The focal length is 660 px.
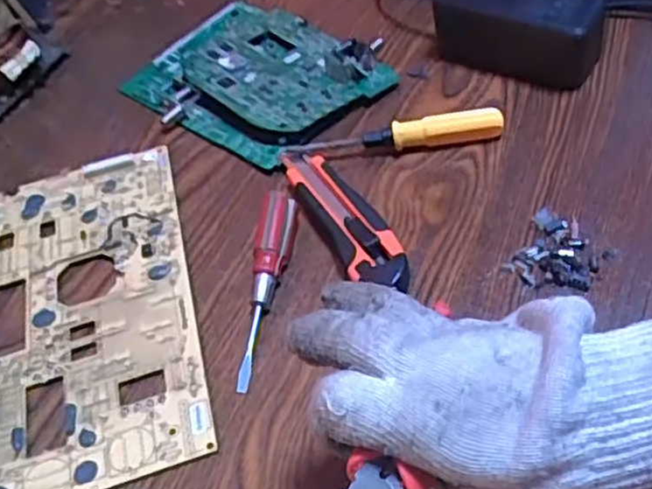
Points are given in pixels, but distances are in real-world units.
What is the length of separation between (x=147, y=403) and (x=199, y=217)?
0.153 m

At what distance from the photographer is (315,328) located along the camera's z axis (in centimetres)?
27.4

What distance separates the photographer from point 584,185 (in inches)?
17.68

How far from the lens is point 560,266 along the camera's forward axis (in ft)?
1.340

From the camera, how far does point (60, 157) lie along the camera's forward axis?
613mm

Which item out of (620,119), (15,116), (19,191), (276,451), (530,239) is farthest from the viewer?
(15,116)

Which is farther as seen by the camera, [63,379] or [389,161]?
[389,161]

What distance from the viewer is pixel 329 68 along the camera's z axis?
574 mm

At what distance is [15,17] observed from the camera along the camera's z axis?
65.1 centimetres

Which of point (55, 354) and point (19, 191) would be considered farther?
point (19, 191)

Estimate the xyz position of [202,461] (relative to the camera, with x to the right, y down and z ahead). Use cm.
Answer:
(-6.8, 12.5, 38.6)

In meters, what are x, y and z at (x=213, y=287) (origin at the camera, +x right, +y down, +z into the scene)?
(-0.070, 0.033, 0.476)

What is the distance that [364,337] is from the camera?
252 mm

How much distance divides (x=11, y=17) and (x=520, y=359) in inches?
22.34

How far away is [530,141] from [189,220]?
25.5 centimetres

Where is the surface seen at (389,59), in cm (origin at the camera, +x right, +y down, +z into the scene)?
(6.1, -15.4, 60.7)

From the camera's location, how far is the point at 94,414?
42.2cm

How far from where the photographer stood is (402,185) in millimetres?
500

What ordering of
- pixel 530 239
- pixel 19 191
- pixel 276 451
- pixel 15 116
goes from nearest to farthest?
pixel 276 451, pixel 530 239, pixel 19 191, pixel 15 116

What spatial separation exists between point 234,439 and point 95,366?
10.8 cm

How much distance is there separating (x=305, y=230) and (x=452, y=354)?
0.272 m

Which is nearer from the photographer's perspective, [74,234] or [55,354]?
[55,354]

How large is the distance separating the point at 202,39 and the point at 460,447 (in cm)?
52.5
